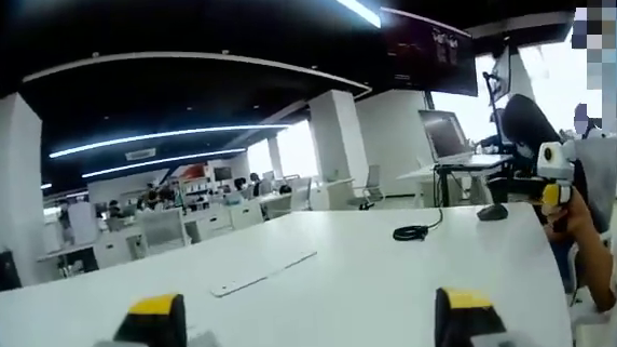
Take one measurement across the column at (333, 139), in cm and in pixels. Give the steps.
Physical span: about 99.7 cm
Edge pixels: (316, 143), (361, 135)
Span in pixels = sqrt((361 - 316)^2 + (143 - 135)^2) = 46 px
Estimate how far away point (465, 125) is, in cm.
355.3
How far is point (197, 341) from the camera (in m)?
0.229
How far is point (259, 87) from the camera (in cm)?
387.5
